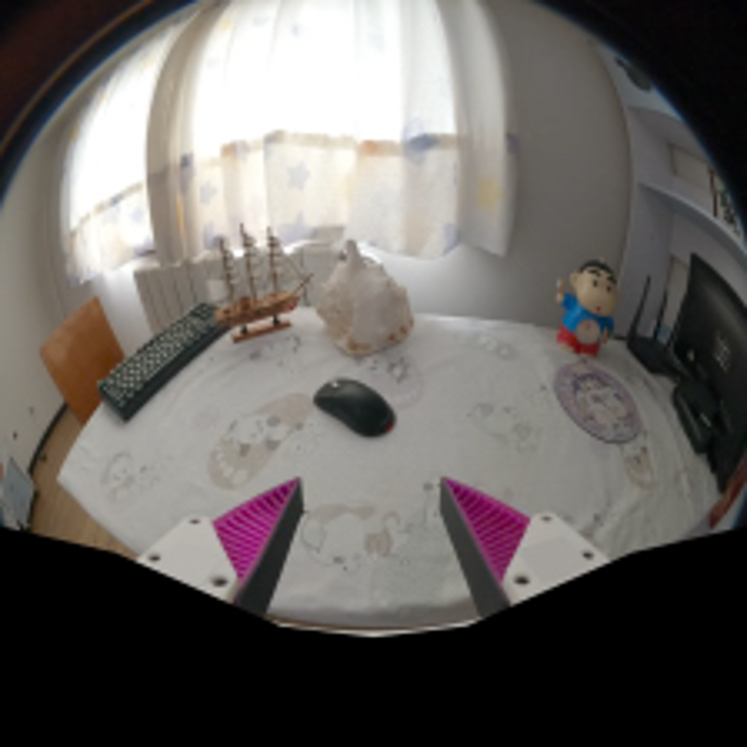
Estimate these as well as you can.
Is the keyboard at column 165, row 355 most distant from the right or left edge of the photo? Right
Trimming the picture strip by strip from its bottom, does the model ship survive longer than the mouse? Yes
